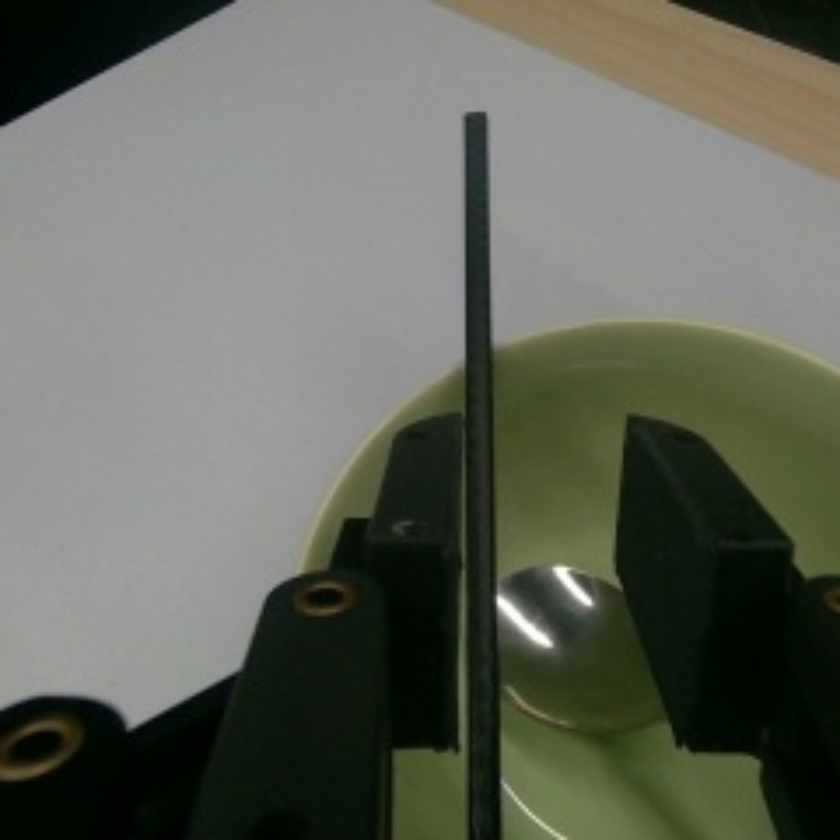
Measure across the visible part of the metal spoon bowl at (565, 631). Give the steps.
Physical size ≈ 3.8 cm
Edges: (539, 568), (593, 730)
Apparent size = √((593 − 539)² + (730 − 568)²) = 171 px
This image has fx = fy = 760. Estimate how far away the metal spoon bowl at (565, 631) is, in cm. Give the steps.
Distance from the camera = focal length × physical size ÷ apparent size = 760 × 3.8 ÷ 171 = 16.9 cm
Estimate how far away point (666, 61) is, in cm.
36.7
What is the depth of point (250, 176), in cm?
31.7
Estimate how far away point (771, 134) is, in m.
0.33
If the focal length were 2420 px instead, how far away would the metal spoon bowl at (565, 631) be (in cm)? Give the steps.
Distance from the camera = focal length × physical size ÷ apparent size = 2420 × 3.8 ÷ 171 = 53.8 cm
